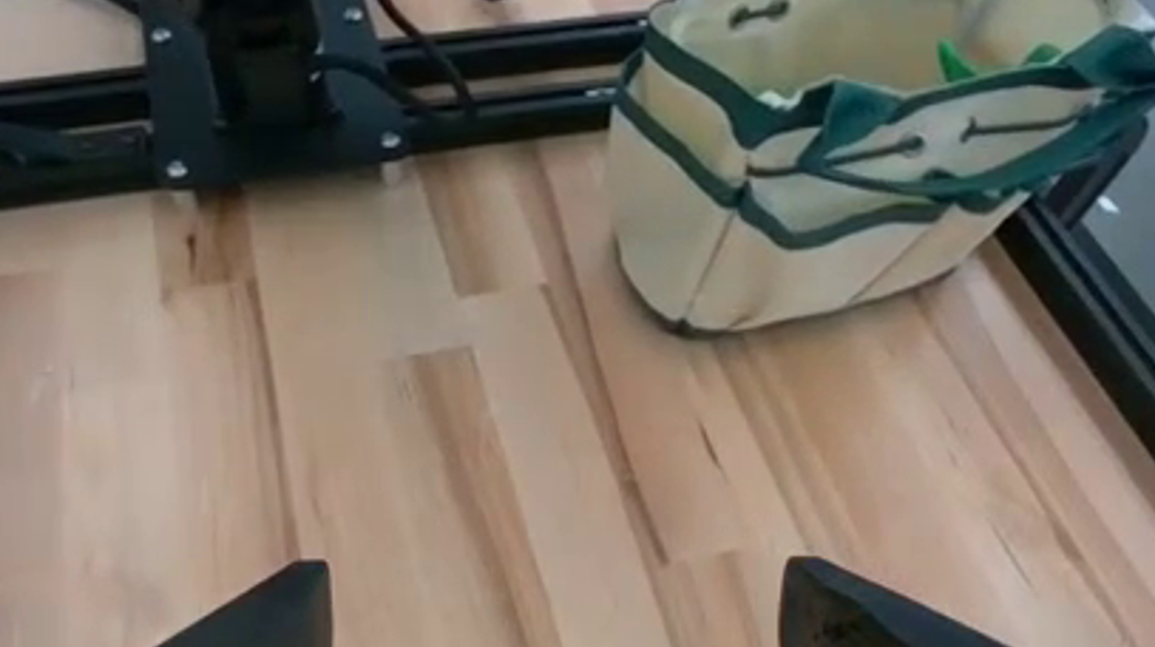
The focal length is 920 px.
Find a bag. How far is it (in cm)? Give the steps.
Location: (776, 134)
Endpoints: (611, 127), (1125, 127)
Span in pixels = 1125 - 611 = 514 px
Physical span ≈ 19.2 cm
Depth = focal length * physical span / span in pixels = 920 * 19.2 / 514 = 34.4 cm
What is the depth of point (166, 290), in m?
0.441
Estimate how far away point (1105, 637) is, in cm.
37.6
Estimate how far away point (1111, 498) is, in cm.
41.1
